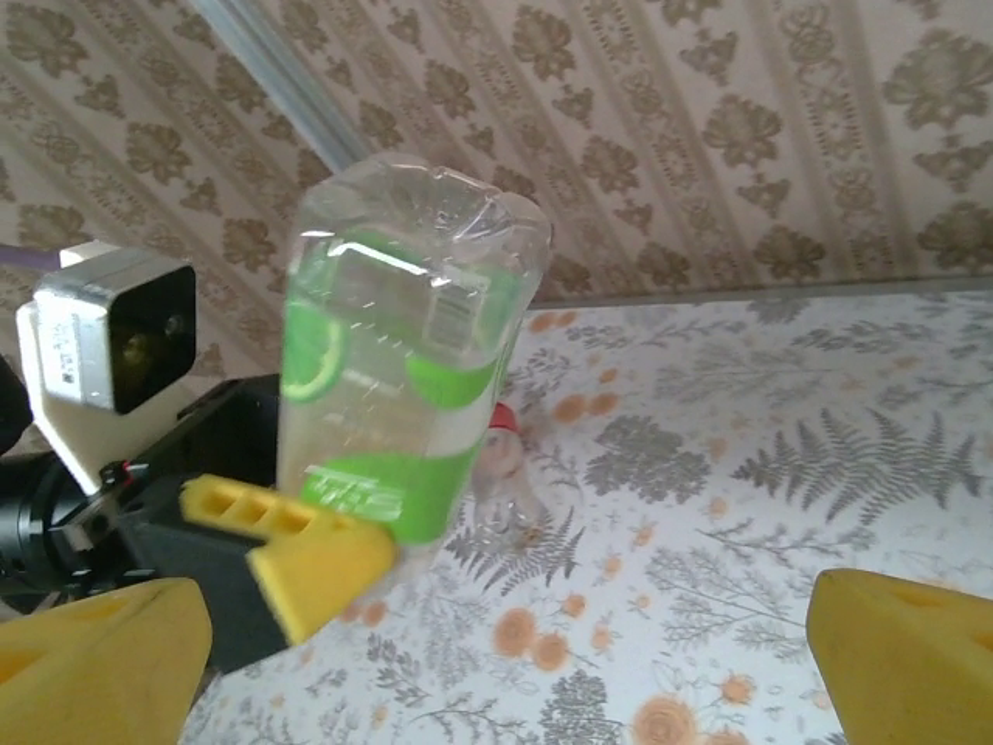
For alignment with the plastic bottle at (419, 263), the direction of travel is left.
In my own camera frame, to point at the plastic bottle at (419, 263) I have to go up.
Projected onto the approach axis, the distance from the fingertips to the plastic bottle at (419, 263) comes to 0.060 m.
